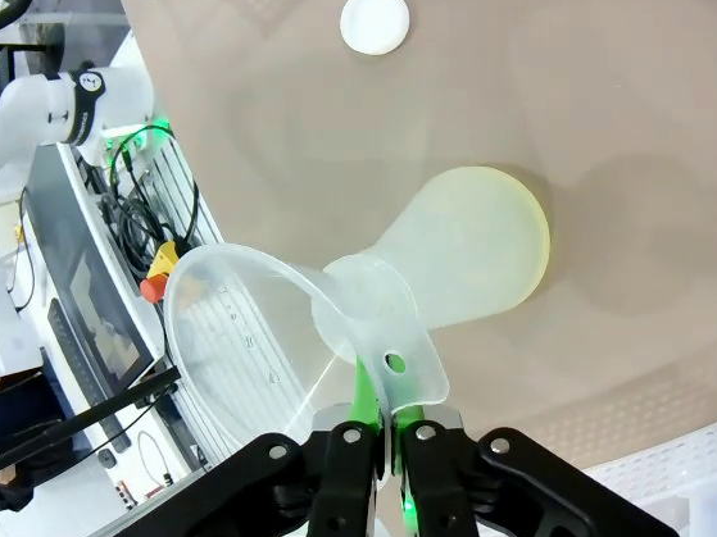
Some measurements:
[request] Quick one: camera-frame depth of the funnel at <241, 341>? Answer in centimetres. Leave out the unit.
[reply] 17.1
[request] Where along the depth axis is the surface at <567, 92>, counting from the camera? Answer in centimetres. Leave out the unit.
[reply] 26.5
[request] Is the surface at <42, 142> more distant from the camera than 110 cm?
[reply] no
